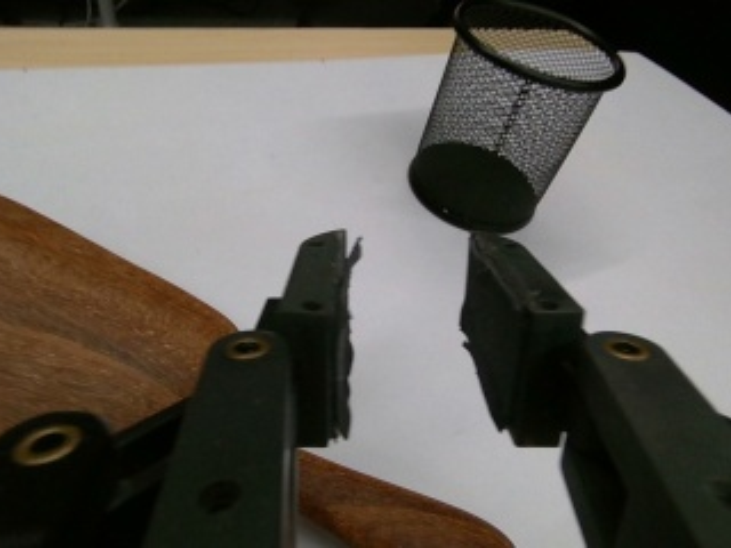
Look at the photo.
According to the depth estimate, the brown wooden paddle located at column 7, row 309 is 15.0 cm from the camera.
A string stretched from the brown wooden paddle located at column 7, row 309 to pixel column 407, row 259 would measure 17.4 cm.
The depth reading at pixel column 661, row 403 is 6.1 cm.
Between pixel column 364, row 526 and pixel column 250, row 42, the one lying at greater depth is pixel column 250, row 42.
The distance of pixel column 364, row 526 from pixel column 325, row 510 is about 1.3 cm.
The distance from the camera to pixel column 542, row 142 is 24.6 cm.
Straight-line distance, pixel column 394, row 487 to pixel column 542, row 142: 17.8 cm.
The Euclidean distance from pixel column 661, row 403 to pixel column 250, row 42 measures 45.3 cm.
